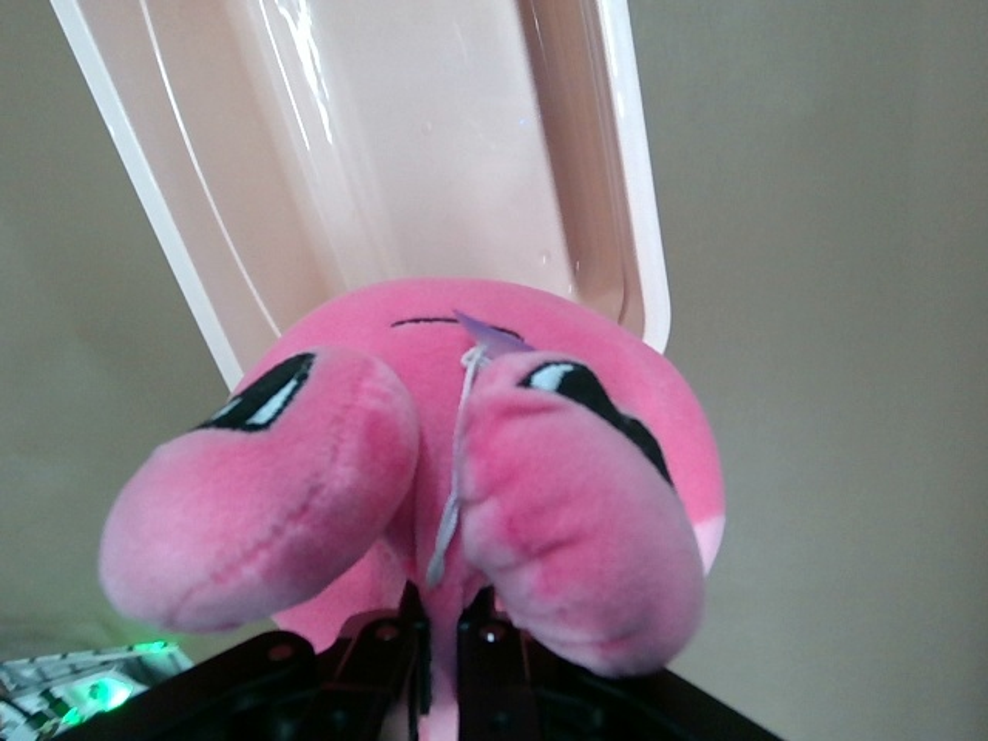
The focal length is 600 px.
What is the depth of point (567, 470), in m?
0.100
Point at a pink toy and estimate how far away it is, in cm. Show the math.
Position in the image: (510, 443)
Endpoints: (216, 414), (703, 575)
Span in pixels = √((703 - 216)² + (575 - 414)²) = 513 px
Actual span ≈ 9.3 cm
Depth = focal length · actual span / span in pixels = 600 · 9.3 / 513 = 10.9 cm
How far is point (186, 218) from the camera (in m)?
0.293
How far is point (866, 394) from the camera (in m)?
0.455
